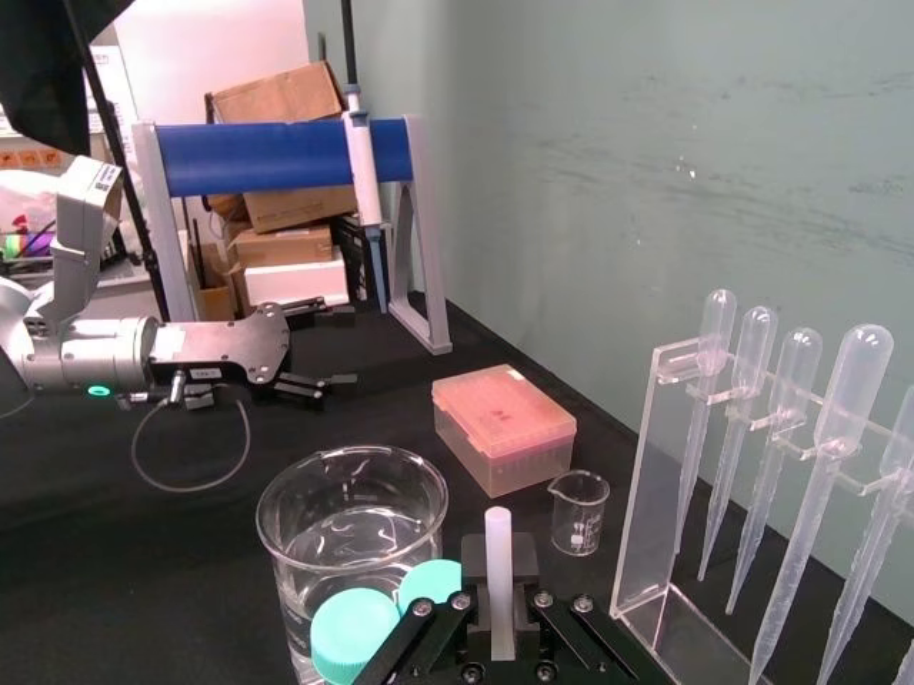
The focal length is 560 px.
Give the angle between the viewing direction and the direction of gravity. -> 65°
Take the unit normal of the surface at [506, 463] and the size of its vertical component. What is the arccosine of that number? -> 88°
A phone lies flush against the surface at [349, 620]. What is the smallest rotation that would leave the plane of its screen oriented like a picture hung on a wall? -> 88°
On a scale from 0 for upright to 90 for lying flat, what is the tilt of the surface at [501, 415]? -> 88°
